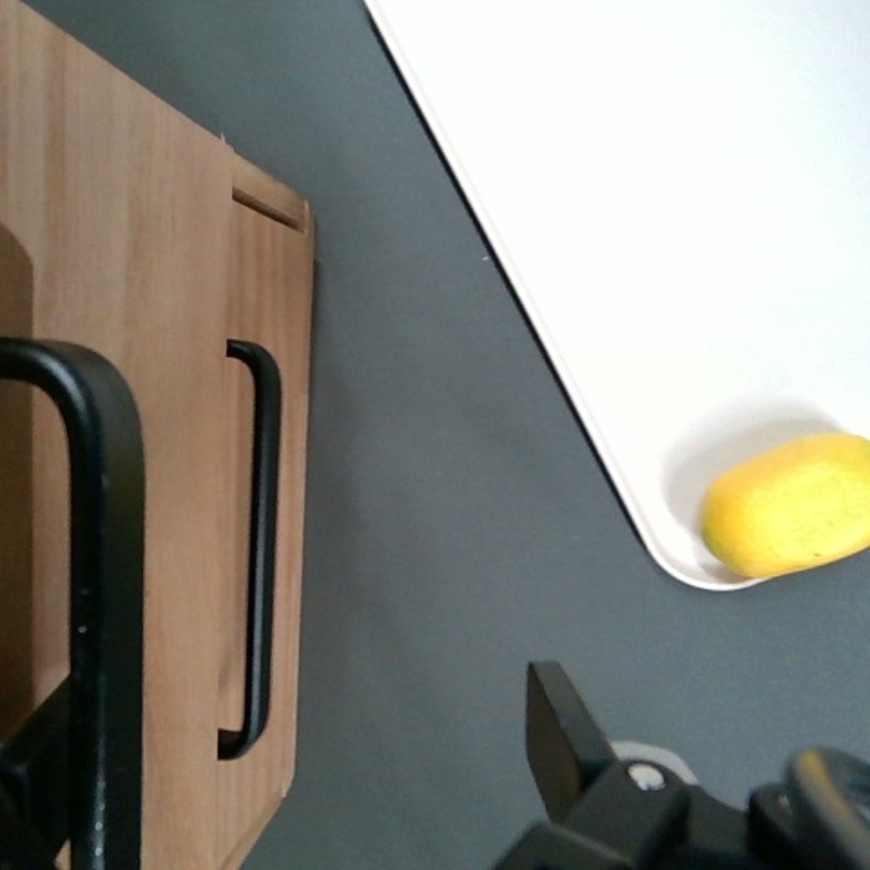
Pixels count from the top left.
### In the camera on the hand, the handle at [234, 744] is how much up or down from the gripper center line? Roughly is fine.
86 mm down.

### What move in the plane normal to the approach direction makes the tool tip face the small yellow fruit head-on? Roughly is fine.
198 mm right, 10 mm up.

### Lateral offset, tool tip to the handle at [234, 744]? Roughly is fine.
41 mm left.

### How much more forward travel do the fingers need to be level with the handle at [234, 744]? Roughly is fine.
Roughly 115 mm.

